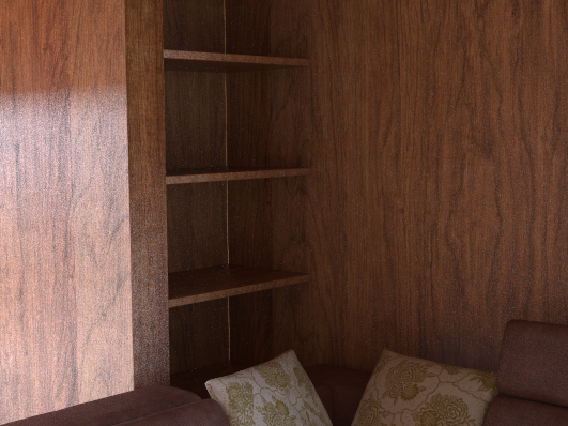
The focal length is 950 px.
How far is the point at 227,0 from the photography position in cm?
358

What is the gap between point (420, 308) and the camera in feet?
10.2

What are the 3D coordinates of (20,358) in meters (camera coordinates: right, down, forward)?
(-0.90, 0.50, 3.18)

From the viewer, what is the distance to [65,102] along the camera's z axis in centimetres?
291

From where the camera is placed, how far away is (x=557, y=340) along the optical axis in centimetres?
259

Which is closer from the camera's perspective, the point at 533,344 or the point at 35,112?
the point at 533,344

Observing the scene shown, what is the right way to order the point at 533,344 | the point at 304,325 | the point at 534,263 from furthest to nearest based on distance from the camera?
the point at 304,325
the point at 534,263
the point at 533,344

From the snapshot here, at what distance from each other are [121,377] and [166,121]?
1005 millimetres

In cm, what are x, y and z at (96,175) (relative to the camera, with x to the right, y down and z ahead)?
(-57, -12, 284)

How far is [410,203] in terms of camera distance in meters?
3.12

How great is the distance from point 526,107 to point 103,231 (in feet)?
4.27

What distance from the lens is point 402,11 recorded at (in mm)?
3087

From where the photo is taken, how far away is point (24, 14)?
3.02 meters

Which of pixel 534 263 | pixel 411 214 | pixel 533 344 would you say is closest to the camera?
pixel 533 344

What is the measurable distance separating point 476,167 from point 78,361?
1377 millimetres

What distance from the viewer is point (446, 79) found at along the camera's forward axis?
300 centimetres

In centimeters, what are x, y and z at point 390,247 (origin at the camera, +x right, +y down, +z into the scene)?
(35, 12, 318)

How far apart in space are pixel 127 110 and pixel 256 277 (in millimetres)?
869

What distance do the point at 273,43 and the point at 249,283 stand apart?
2.91ft

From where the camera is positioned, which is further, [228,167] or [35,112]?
[228,167]

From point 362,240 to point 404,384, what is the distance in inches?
24.4

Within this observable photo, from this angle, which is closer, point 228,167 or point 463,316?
point 463,316

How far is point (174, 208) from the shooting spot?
3450mm
